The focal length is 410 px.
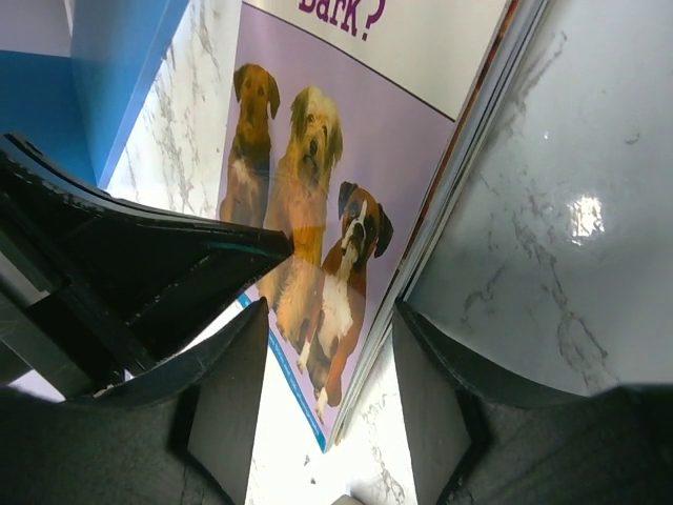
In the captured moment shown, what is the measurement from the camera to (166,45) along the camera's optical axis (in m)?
0.307

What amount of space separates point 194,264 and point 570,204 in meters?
0.140

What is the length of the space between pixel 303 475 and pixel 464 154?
0.213 metres

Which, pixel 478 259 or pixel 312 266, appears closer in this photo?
pixel 478 259

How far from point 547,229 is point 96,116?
56.7 cm

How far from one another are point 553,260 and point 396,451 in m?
0.110

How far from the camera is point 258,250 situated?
19.1cm

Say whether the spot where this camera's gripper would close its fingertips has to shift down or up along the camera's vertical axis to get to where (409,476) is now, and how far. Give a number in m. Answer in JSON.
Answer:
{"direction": "down", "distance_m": 0.072}

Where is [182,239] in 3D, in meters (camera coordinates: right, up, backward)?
(-0.063, 0.006, -0.170)

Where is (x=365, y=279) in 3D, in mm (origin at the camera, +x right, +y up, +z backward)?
(12, -10, -160)

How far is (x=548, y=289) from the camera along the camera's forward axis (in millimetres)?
111

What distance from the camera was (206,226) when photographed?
17.6 cm

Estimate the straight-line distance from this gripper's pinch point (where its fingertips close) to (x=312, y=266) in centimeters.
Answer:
4.5

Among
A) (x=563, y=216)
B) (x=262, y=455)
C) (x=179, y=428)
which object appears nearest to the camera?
(x=179, y=428)

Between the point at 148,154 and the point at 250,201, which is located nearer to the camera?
the point at 250,201

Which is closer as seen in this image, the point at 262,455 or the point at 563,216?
the point at 563,216

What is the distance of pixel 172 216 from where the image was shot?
0.176 meters

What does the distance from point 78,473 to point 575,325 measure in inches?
4.36

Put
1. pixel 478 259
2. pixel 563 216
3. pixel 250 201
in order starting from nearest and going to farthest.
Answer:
pixel 563 216
pixel 478 259
pixel 250 201

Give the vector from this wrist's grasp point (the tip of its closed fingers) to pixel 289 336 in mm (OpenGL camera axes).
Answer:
(-22, -24, -72)

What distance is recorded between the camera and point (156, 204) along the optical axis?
0.403 meters

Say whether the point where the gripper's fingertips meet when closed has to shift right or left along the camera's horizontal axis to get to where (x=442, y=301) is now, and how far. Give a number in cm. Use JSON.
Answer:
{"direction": "right", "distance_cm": 3.9}

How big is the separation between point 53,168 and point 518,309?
0.175 metres

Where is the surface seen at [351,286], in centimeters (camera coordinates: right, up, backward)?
(0.7, -1.4, -16.8)

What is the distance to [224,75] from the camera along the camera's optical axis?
0.242 meters

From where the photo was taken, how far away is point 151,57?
31.8 cm

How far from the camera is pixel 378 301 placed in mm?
156
